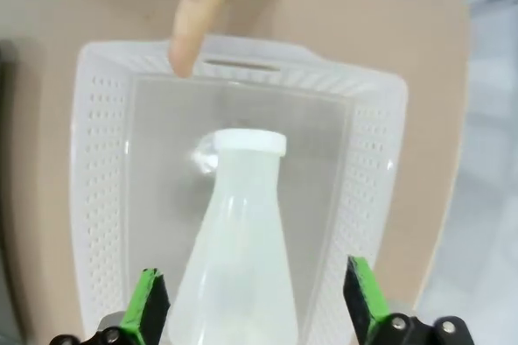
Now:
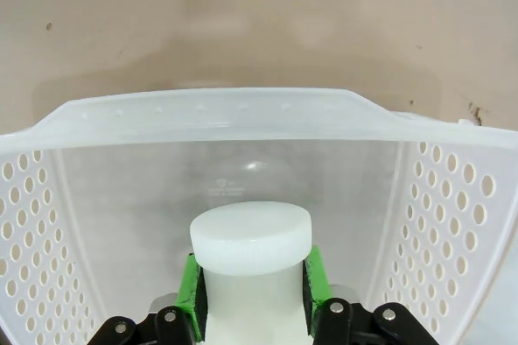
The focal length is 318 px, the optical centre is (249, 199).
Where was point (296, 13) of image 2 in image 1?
[289, 35]
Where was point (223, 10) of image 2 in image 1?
[251, 28]
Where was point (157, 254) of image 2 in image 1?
[183, 171]
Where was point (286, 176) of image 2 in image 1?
[274, 126]
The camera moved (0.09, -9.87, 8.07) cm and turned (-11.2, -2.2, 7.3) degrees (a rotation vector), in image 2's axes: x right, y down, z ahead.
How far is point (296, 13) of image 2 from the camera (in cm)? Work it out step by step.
Same point in image 1: (289, 35)
Lens distortion: too large to triangulate
Depth ≈ 12.1 cm
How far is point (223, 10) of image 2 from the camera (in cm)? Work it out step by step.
Same point in image 1: (251, 28)
Lens distortion: too large to triangulate
Depth ≈ 12.0 cm
